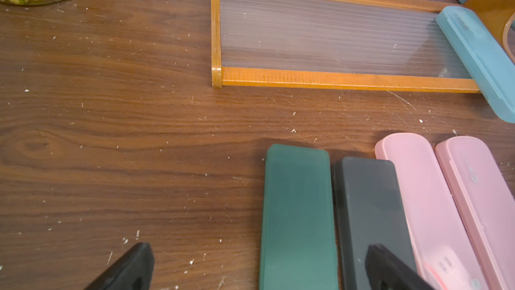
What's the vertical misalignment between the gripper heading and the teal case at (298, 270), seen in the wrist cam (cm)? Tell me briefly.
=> You need 10 cm down.
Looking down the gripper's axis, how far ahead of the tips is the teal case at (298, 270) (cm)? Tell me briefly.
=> About 5 cm, forward only.
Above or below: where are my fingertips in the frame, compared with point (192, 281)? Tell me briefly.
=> In the frame, the fingertips are above point (192, 281).
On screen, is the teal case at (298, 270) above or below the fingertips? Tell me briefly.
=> The teal case at (298, 270) appears below the fingertips in the photo.
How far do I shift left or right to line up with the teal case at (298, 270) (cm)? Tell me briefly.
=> It comes to 3 cm to the right.
